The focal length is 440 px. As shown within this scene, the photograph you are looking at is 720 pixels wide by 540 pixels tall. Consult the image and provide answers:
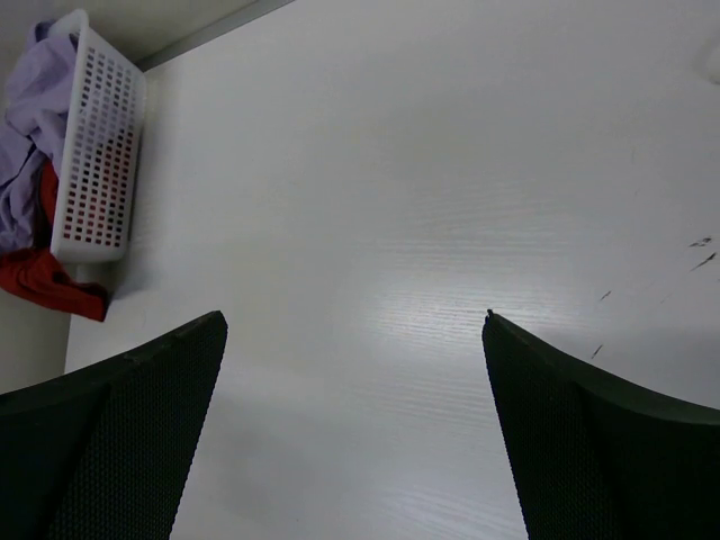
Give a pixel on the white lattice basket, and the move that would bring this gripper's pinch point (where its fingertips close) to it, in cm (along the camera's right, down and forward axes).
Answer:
[99,152], offset (-34.2, -16.6, 41.3)

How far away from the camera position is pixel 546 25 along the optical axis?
0.322m

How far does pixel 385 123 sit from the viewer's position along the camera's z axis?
0.394 m

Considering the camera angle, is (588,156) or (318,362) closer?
(588,156)

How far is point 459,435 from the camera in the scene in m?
0.320

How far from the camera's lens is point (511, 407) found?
4.77 inches

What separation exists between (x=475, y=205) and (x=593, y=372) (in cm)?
25.4

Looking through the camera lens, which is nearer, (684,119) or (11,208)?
(684,119)

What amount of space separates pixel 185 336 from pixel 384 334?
257 mm

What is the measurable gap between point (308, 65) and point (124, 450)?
0.445 metres

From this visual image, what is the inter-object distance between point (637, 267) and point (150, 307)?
0.543 metres

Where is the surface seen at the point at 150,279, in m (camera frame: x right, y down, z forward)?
(-0.289, 0.017, 0.577)

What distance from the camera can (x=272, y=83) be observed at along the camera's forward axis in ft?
1.601

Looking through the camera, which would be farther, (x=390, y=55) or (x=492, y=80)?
(x=390, y=55)

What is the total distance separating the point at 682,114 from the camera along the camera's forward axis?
0.267 metres

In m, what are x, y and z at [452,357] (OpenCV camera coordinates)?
(0.062, 0.068, 0.331)

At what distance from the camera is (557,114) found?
31.0cm

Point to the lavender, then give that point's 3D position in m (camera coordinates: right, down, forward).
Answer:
(25, 124), at (-0.486, -0.201, 0.615)

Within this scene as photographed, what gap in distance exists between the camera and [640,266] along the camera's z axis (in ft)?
0.886
